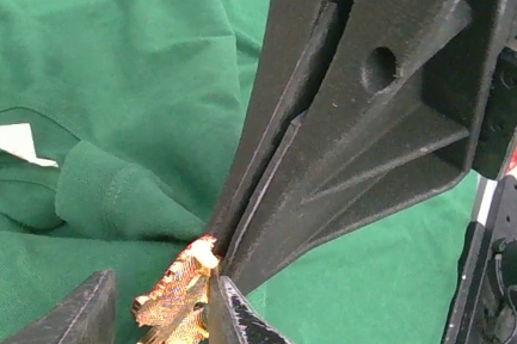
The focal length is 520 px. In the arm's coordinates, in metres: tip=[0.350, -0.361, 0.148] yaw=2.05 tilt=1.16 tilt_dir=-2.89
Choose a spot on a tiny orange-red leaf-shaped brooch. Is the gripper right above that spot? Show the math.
Tiny orange-red leaf-shaped brooch: at (167, 309)
Spot straight below the gripper: (161, 283)
Offset right in the picture: about 0.000 m
Offset up in the picture: about -0.008 m
Picture right, in the arm's axes = (cos(yaw), sin(yaw)) = (cos(2.05), sin(2.05)) = (-0.461, 0.887)
Picture up, in the arm's axes = (-sin(yaw), cos(yaw)) = (-0.887, -0.461)
Move = offset right * picture right + offset up * picture up = 0.000 * (-0.461, 0.887) + (-0.008) * (-0.887, -0.461) = (0.007, 0.004) m
Goal = tip + move = (0.350, -0.361) + (0.007, 0.004) = (0.357, -0.357) m
Distance to move = sqrt(0.007^2 + 0.004^2) = 0.008 m
Lined up (within 0.02 m)? 0.008 < 0.02, so yes
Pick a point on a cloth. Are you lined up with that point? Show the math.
Cloth: at (62, 19)
Spot straight below the gripper: (161, 283)
Offset right in the picture: about -0.009 m
Offset up in the picture: about 0.154 m
Picture right, in the arm's axes = (cos(yaw), sin(yaw)) = (cos(2.05), sin(2.05)) = (-0.461, 0.887)
Picture up, in the arm's axes = (-sin(yaw), cos(yaw)) = (-0.887, -0.461)
Move = offset right * picture right + offset up * picture up = -0.009 * (-0.461, 0.887) + 0.154 * (-0.887, -0.461) = (-0.132, -0.079) m
Goal = tip + move = (0.350, -0.361) + (-0.132, -0.079) = (0.218, -0.440) m
Distance to move = sqrt((-0.132)^2 + (-0.079)^2) = 0.154 m
Lined up (within 0.02 m)? 0.154 >= 0.02, so no
